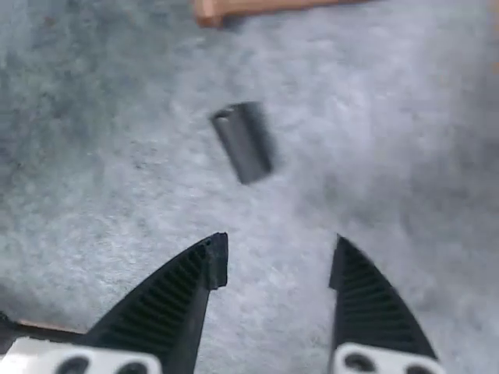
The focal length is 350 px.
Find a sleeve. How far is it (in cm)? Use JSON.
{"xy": [243, 143], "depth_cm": 16.9}
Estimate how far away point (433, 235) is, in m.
0.192
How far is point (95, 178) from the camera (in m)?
0.185
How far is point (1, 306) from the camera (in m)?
0.234
